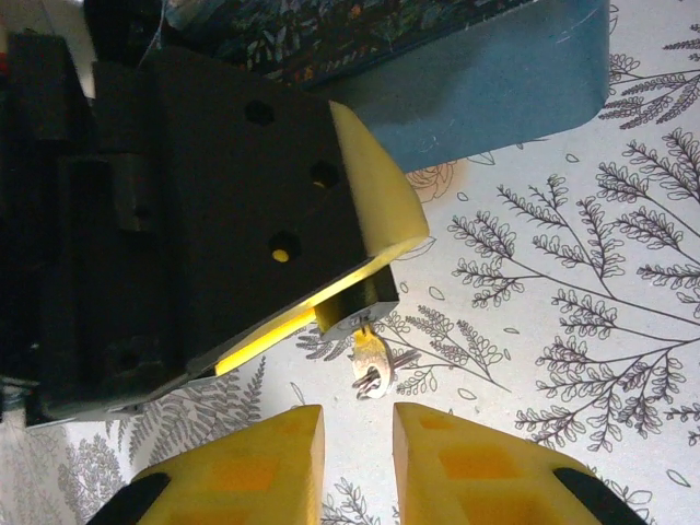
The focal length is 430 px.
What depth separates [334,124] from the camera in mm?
88

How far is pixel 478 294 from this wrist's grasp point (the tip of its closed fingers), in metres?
0.076

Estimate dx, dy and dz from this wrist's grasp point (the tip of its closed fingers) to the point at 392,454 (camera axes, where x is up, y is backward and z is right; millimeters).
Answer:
(-37, -68, 14)

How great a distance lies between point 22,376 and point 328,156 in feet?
0.207

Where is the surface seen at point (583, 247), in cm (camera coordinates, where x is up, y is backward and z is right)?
(0.5, -13.6, 7.4)

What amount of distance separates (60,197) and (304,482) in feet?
0.191

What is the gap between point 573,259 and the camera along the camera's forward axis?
0.137 metres

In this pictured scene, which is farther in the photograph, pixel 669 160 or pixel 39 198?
pixel 669 160

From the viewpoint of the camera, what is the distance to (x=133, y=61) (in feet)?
0.434

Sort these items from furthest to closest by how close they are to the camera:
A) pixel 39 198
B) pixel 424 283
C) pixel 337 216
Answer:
pixel 424 283
pixel 337 216
pixel 39 198

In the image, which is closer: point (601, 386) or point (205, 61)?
point (205, 61)

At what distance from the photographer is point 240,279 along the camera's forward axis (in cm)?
7.2

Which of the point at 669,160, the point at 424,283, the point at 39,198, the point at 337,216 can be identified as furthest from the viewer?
the point at 424,283

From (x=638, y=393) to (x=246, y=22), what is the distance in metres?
0.153

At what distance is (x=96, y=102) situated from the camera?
0.250 ft

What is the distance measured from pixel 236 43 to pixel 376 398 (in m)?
0.131

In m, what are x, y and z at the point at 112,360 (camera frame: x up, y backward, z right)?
(-0.015, -0.066, -0.038)

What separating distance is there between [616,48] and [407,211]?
0.330ft

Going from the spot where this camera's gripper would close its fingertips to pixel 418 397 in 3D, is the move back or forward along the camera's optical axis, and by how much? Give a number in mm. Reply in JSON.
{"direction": "forward", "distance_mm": 65}

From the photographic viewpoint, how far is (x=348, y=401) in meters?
0.173

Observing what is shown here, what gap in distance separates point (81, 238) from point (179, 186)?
0.017m

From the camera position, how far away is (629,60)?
134mm

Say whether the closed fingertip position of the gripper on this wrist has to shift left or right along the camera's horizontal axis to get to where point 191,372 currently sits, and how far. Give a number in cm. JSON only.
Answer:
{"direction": "left", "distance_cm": 2.9}

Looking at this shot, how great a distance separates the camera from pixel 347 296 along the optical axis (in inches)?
4.29

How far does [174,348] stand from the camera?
0.070m

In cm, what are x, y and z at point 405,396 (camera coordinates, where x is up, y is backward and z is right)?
(-5.1, -16.1, 2.0)

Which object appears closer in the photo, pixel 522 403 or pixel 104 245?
pixel 104 245
